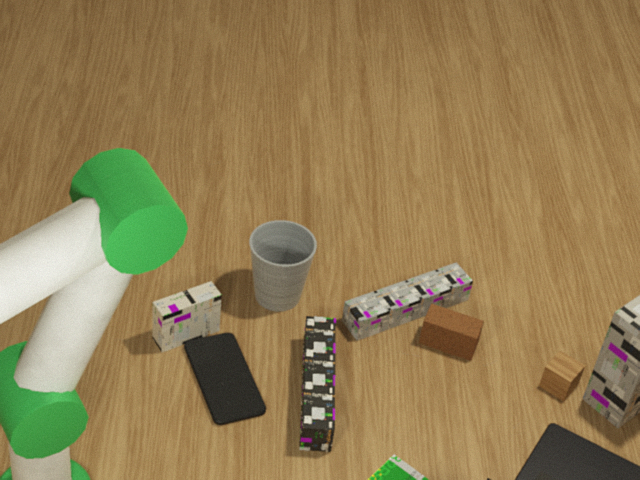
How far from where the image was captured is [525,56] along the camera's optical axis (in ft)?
7.317

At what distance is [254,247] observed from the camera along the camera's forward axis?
167.6cm

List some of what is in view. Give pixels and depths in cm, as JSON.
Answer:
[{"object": "cube", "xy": [562, 375], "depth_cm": 161.1}]

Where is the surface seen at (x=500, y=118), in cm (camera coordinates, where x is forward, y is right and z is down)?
(208.3, 30.6, -20.6)

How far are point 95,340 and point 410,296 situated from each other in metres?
0.571

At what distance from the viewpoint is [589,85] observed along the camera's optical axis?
2.181m

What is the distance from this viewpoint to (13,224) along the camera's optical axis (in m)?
1.778

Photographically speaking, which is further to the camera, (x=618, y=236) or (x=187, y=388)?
(x=618, y=236)

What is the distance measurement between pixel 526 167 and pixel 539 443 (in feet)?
1.888

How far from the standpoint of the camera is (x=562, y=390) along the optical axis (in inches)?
63.84

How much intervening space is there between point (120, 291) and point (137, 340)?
0.433 metres

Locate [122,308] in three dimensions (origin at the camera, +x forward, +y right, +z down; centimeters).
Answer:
(167.7, -26.9, 9.3)

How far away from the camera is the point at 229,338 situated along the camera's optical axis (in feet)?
5.394

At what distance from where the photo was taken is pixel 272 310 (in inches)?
66.92

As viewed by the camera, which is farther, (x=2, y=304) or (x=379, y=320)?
(x=379, y=320)

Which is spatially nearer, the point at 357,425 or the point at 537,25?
the point at 357,425

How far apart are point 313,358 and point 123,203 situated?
1.673ft

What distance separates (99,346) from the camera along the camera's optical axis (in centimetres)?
162.3
